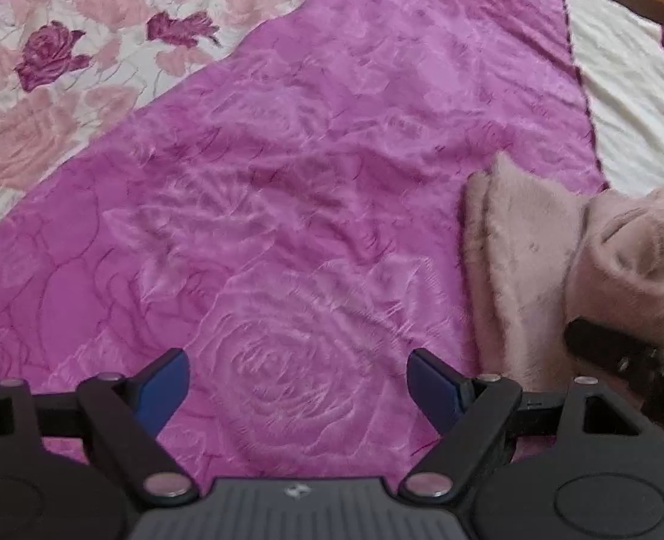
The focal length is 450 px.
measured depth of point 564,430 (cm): 7.5
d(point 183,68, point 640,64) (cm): 84.5
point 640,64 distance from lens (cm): 66.9
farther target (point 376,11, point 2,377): point 376,11
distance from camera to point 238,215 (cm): 28.8
